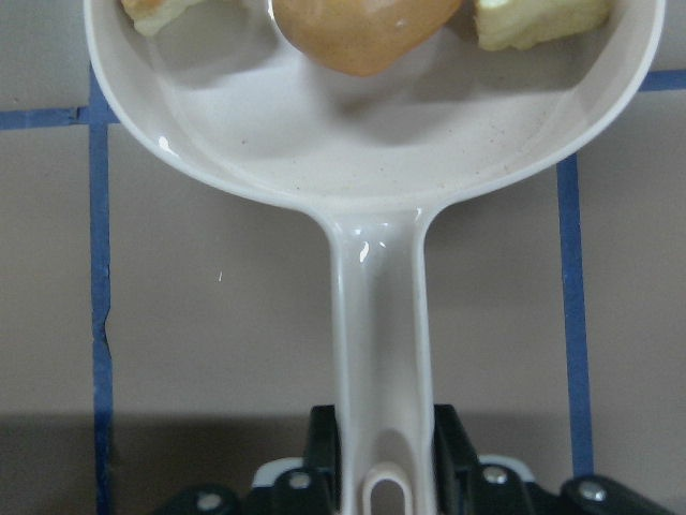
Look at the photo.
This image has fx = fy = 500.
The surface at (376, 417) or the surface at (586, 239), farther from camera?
The surface at (586, 239).
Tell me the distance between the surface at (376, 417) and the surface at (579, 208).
About 0.168 metres, straight-line.
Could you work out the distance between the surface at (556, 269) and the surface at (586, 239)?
They're about 0.022 metres apart.
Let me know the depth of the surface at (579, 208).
It's roughly 0.255 metres from the lens.
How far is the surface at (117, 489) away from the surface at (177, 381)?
Somewhere around 0.064 metres.
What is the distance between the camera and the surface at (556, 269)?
0.254 metres, roughly.
